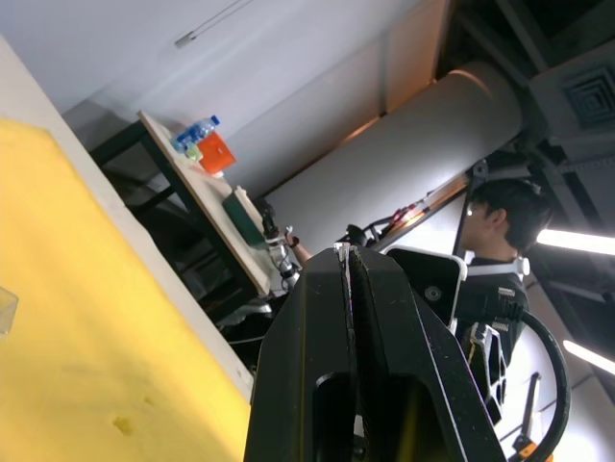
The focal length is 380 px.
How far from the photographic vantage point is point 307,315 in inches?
2.69

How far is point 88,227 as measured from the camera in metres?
0.47

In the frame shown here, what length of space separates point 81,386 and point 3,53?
0.59 m

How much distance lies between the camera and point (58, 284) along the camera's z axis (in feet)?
1.11

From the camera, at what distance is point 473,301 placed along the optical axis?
8.14 inches

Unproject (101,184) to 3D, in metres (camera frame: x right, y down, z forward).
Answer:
(-0.332, -0.073, 0.600)

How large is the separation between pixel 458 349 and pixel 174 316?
52.0cm

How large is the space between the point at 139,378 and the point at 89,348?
0.06 metres

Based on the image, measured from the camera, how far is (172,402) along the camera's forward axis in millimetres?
383

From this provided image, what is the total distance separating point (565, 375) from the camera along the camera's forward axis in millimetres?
167

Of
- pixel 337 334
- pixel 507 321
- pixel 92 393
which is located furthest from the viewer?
pixel 92 393

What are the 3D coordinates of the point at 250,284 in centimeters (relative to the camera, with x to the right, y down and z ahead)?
(-19.4, 18.3, 127.1)

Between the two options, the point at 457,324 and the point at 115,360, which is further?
the point at 115,360

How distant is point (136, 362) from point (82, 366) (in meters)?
0.08

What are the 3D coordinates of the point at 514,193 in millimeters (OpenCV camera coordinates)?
(589, -102, 1066)

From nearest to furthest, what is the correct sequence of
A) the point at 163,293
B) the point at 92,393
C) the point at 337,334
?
the point at 337,334
the point at 92,393
the point at 163,293

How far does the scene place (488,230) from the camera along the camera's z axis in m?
1.08

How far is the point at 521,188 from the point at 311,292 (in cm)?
117.6

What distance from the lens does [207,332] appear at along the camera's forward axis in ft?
2.00

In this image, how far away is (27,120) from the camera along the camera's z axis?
0.51m

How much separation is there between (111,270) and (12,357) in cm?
20.6

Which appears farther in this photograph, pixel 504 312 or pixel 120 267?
pixel 120 267

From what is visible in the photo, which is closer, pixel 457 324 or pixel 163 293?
pixel 457 324
